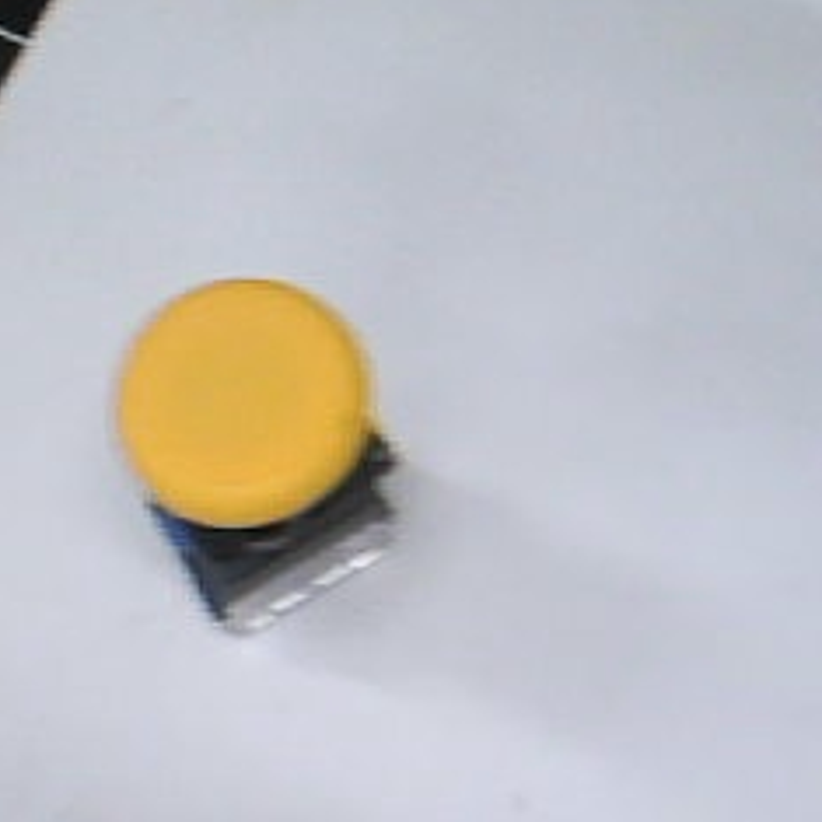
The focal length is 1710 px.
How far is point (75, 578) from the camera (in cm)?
32.2
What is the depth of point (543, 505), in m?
0.326
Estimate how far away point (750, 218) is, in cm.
33.9
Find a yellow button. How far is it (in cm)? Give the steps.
Position in the image: (246, 414)
Edges: (120, 404), (369, 404)
Span in pixels = 369 - 120 = 249 px
Actual span ≈ 3.6 cm
Depth = focal length × actual span / span in pixels = 1710 × 3.6 / 249 = 24.7 cm
